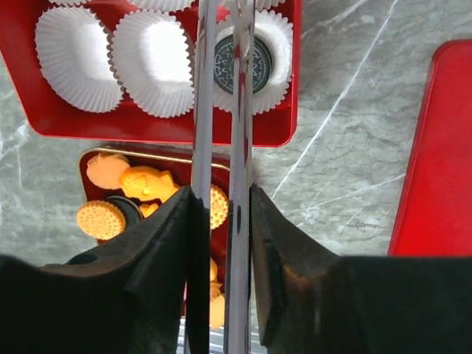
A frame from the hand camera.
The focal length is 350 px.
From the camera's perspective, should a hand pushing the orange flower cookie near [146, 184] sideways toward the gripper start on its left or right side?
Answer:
left
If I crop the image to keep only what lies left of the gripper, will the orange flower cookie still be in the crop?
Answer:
yes
